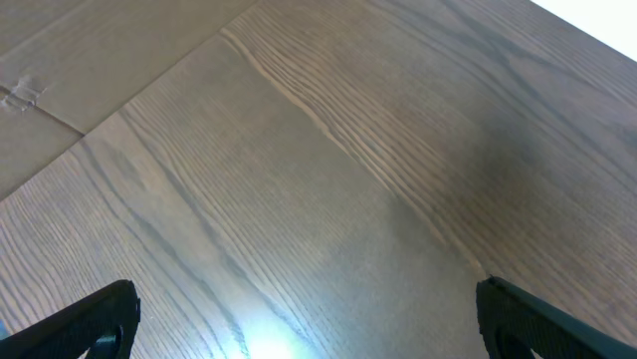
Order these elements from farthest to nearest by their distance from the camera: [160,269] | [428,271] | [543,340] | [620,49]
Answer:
[620,49] > [160,269] > [428,271] > [543,340]

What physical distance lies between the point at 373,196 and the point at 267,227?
0.14 metres

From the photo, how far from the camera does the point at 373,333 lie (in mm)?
346

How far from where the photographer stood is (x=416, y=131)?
41.6 cm

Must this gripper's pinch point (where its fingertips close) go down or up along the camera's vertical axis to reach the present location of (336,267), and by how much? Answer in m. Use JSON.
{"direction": "down", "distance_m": 0.067}

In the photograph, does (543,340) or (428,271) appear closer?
(543,340)

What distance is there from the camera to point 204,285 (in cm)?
38.1

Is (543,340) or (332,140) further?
(332,140)

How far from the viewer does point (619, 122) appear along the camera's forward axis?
1.287 ft

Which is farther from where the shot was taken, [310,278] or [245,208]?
[245,208]

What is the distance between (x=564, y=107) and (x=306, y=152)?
1.096 feet

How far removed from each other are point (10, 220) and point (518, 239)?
650mm

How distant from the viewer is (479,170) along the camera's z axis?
39.1 cm

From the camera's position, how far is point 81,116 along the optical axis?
1.485 feet

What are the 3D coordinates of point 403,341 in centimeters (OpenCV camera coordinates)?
(8.8, 17.1, 34.1)

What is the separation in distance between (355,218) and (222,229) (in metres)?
0.17

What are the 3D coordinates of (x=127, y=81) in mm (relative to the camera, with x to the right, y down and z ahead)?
(-280, -143, 465)

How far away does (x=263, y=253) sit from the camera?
1.267 ft

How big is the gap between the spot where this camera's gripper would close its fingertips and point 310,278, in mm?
287

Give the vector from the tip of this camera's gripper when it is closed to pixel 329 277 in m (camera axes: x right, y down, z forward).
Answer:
(0.011, 0.077, 0.274)

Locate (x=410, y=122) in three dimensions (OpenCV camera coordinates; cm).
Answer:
(11.7, -7.6, 42.2)

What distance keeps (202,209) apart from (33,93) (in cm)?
25.1

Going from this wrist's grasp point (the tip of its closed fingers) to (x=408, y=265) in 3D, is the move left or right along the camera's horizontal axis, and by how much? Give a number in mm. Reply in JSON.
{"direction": "right", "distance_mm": 100}

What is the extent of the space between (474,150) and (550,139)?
9.4cm

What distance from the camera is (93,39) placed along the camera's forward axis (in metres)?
0.40

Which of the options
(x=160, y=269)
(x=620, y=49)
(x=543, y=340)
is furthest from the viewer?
(x=620, y=49)

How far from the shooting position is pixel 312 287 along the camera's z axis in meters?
0.37
